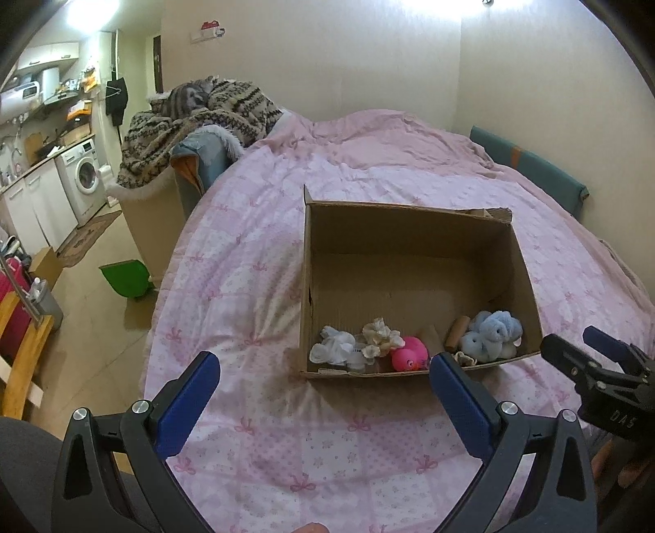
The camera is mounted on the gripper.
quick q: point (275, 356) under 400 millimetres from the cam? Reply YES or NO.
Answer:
YES
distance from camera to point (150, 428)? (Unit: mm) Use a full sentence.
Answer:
The camera sees point (150, 428) at a depth of 55 millimetres.
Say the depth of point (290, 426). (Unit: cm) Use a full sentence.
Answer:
From the viewpoint of this photo, point (290, 426) is 23.1 centimetres away.
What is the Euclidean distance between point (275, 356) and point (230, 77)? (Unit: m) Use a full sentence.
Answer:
The Euclidean distance from point (275, 356) to point (230, 77) measures 1.664 metres.
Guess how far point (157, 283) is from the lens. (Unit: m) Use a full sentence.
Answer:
The depth of point (157, 283) is 0.922 metres.
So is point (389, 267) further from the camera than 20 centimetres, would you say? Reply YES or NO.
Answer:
YES
